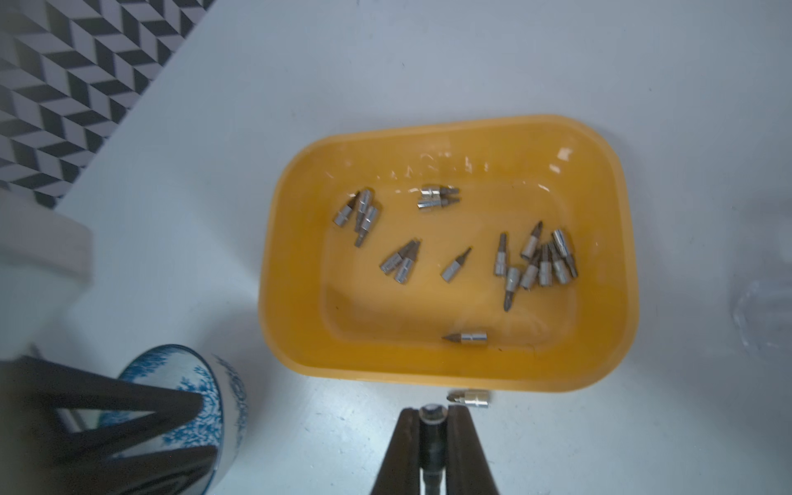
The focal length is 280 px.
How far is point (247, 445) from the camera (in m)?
0.238
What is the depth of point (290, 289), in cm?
22.1
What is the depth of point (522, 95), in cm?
26.3
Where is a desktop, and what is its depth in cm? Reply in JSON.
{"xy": [300, 86], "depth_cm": 31.7}
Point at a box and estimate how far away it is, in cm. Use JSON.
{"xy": [617, 343], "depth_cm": 15.6}
